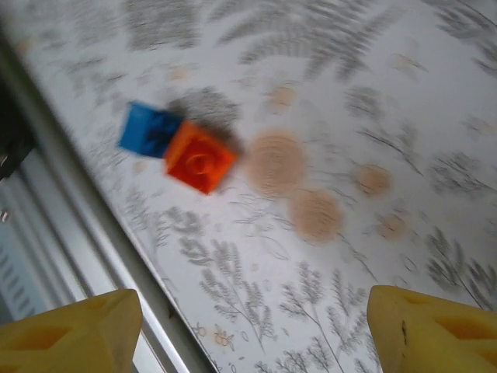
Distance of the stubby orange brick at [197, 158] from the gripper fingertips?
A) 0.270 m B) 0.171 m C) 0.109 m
C
